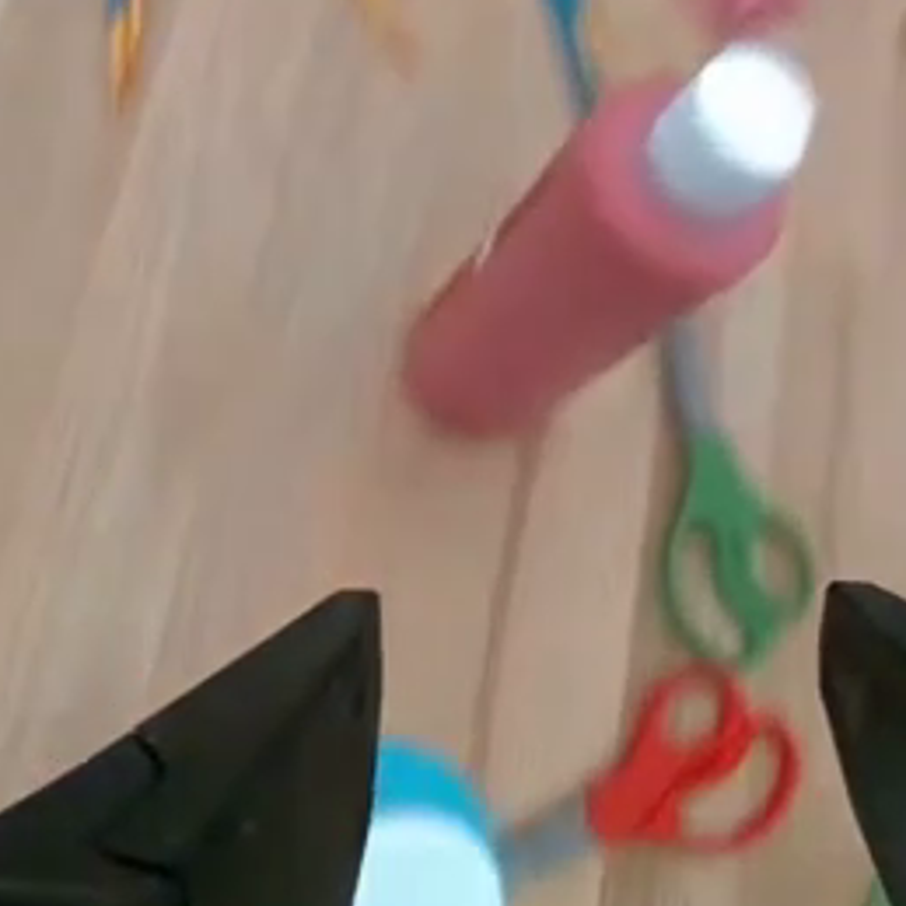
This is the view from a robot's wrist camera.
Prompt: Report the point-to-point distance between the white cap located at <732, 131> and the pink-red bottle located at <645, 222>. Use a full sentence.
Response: A straight line from the white cap located at <732, 131> to the pink-red bottle located at <645, 222> would be 1.0 inches long.

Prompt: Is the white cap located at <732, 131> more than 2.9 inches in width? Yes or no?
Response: No

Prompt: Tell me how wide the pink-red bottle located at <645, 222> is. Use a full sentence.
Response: Side to side, the width of the pink-red bottle located at <645, 222> is about 1.8 inches.

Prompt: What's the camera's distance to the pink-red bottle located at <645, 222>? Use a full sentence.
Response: The camera sees the pink-red bottle located at <645, 222> at a depth of 9.3 inches.

